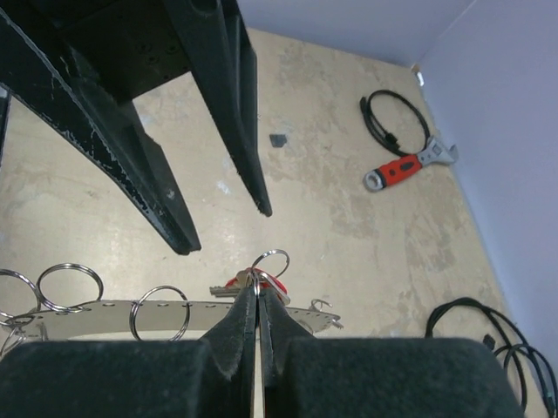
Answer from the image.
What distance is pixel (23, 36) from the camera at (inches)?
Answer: 4 in
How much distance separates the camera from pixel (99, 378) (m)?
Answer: 0.03 m
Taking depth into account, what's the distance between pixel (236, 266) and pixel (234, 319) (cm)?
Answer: 36 cm
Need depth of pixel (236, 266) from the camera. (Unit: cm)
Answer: 45 cm
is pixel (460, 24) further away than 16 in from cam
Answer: Yes
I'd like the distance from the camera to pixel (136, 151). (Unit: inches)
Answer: 6 in
